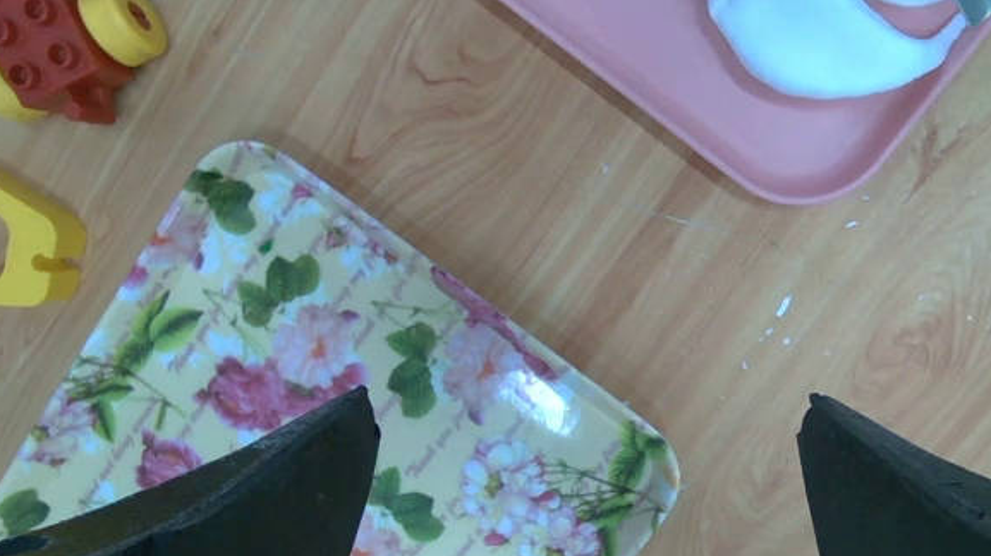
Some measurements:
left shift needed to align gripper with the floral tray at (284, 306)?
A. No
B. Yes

B

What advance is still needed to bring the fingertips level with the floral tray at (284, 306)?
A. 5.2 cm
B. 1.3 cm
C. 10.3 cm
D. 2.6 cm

C

